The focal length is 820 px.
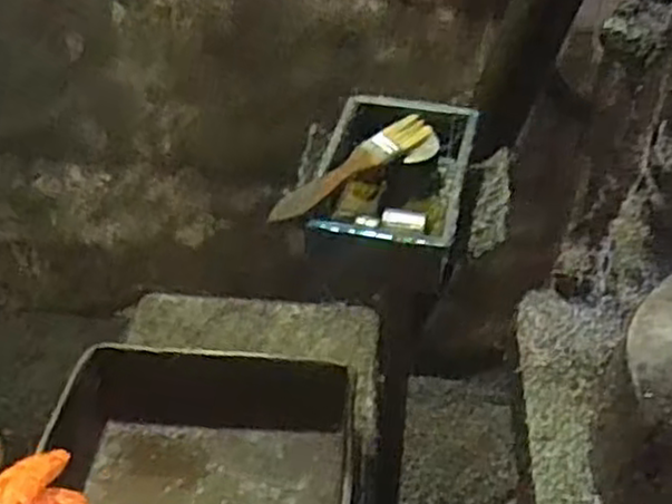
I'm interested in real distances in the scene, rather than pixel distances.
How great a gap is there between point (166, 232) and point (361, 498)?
92.2 cm

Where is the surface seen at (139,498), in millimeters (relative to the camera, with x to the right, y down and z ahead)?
(-199, 251, 837)

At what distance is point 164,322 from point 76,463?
0.682ft

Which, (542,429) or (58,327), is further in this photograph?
(58,327)

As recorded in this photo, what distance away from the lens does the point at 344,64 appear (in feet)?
4.518

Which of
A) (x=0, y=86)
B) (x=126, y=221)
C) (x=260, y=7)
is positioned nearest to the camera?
(x=260, y=7)

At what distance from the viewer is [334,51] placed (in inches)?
53.49

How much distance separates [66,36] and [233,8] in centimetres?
29.0

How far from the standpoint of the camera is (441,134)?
0.605 meters

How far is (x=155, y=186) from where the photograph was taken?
1.557 metres

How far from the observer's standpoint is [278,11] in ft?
4.214

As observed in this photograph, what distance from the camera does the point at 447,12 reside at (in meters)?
1.230

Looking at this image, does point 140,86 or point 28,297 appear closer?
point 140,86

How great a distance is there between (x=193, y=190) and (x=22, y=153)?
1.070ft

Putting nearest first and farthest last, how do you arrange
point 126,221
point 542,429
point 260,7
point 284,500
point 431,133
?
point 542,429
point 431,133
point 284,500
point 260,7
point 126,221

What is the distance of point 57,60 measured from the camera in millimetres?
1379

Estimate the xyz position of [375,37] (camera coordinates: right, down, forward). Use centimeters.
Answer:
(6.1, -33.5, 127.9)

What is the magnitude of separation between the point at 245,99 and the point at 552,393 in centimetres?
103.7

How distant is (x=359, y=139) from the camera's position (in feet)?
1.911

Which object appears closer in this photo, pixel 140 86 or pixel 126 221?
pixel 140 86

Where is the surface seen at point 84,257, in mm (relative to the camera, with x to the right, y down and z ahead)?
(-520, 10, 1700)

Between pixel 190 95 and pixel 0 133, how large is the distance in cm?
38.2

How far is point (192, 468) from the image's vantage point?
0.868 meters
